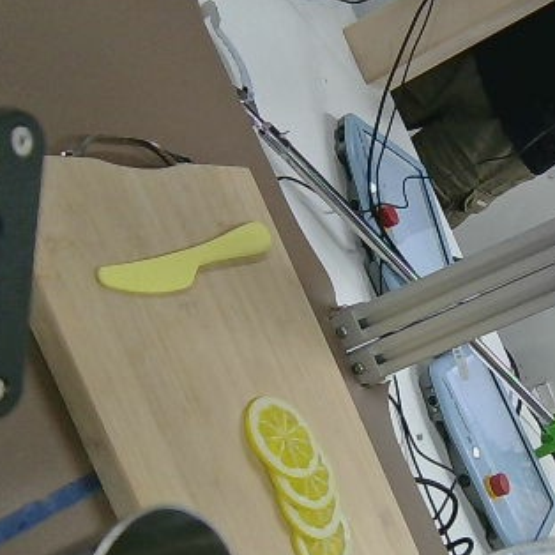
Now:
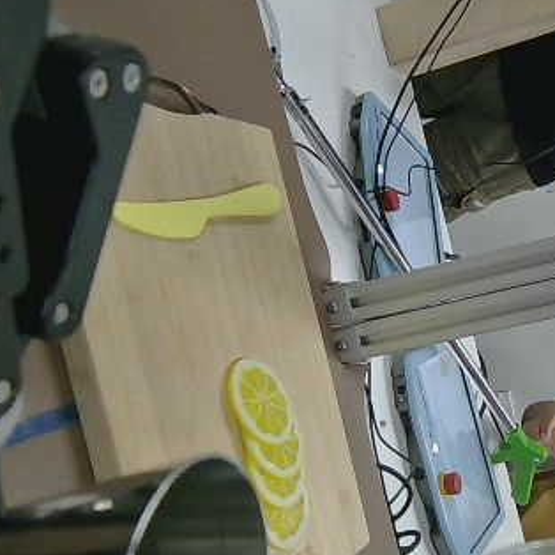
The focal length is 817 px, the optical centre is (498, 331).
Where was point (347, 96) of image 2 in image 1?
[328, 121]
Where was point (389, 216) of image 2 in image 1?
[390, 232]
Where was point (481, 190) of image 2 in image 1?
[481, 188]
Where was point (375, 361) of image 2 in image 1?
[400, 376]
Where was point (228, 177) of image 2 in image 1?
[213, 223]
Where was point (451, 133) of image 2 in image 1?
[441, 138]
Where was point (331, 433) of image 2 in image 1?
[361, 457]
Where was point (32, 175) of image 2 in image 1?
out of view
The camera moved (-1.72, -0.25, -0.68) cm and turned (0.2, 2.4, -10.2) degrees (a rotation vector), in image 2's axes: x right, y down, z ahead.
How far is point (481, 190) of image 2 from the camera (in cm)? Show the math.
Same point in image 1: (481, 188)
Lens distortion: small
Corrected for the turn = (481, 188) rotated by (-0.2, -2.4, 10.2) degrees = (472, 187)
Disparity in x = 472 - 481 = -9 px, too small to triangulate
Estimated depth: about 168.6 cm
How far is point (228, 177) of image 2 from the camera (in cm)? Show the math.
Same point in image 1: (213, 223)
Lens distortion: small
Corrected for the turn = (213, 223) rotated by (-0.2, -2.4, 10.2) degrees = (198, 172)
Disparity in x = 198 - 228 = -30 px
Pixels from centre = 198 - 498 = -300 px
Depth = (focal length * move right - pixels from centre * move ahead) / disparity = (817 * (-1.72) - (-300) * (-0.68)) / (-30) = (-1405.24 - 204) / (-30) = -1609.24 / (-30) = 53.6 cm
